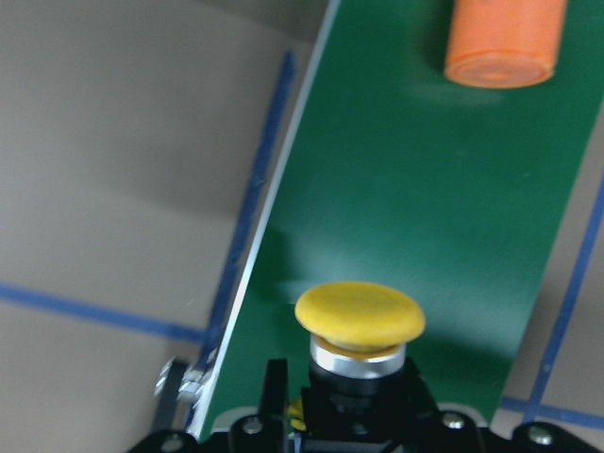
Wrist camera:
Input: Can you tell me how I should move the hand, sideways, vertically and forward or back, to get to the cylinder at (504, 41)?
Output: 6.6 centimeters to the right, then 12.9 centimeters up, then 2.7 centimeters forward.
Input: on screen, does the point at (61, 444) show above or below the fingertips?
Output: Below.
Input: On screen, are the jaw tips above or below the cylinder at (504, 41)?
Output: Below.
